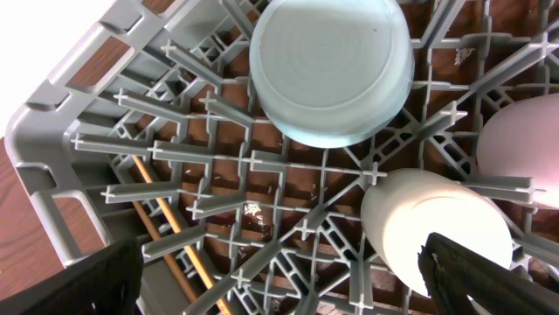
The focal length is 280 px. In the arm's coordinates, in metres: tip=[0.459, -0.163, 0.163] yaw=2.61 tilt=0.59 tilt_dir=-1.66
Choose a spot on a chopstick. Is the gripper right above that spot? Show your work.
Chopstick: at (203, 272)
Where the gripper would land: (318, 222)
Offset right in the image: about -0.113 m
Offset up in the image: about -0.056 m
Image right, in the arm's axes = (cos(yaw), sin(yaw)) = (cos(2.61), sin(2.61)) = (-0.862, 0.507)
Image up, in the arm's axes = (-sin(yaw), cos(yaw)) = (-0.507, -0.862)
Move = offset right * image right + offset up * image up = -0.113 * (-0.862, 0.507) + (-0.056) * (-0.507, -0.862) = (0.126, -0.009) m
Goal = tip + move = (0.459, -0.163) + (0.126, -0.009) = (0.585, -0.172) m
Distance to move = sqrt(0.126^2 + (-0.009)^2) = 0.126 m
Lined up (within 0.02 m)? 0.126 >= 0.02, so no
